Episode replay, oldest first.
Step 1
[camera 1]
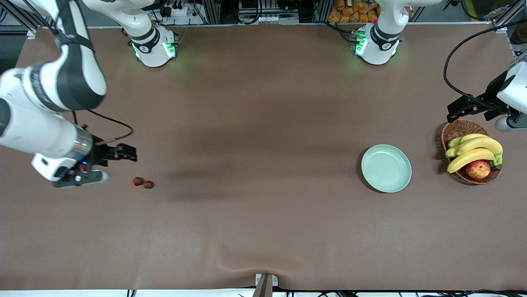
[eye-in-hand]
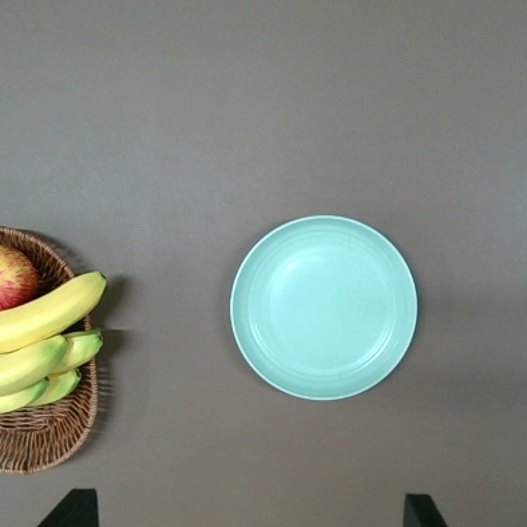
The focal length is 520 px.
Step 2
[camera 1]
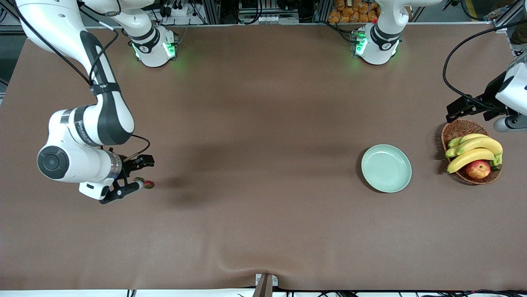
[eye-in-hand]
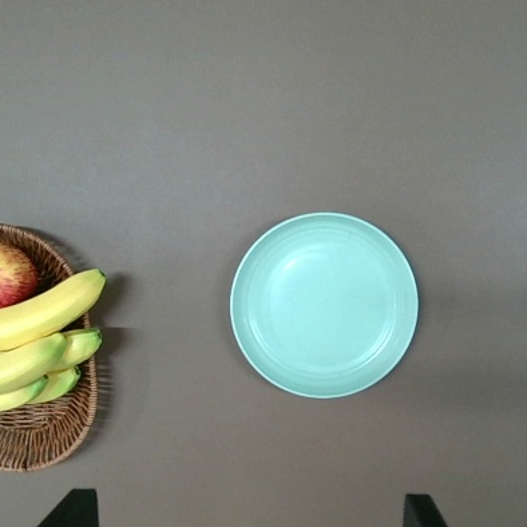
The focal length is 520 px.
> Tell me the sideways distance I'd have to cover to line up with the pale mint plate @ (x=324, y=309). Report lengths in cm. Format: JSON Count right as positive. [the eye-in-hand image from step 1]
{"right_cm": 5.3}
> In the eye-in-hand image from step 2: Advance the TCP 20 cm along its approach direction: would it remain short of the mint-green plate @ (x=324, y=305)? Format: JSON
{"estimate": true}
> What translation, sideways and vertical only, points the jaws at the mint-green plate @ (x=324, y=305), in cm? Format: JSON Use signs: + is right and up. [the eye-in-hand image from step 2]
{"right_cm": 5.3, "up_cm": 5.0}
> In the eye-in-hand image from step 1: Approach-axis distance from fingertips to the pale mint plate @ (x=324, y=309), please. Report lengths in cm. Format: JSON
{"estimate_cm": 41.4}
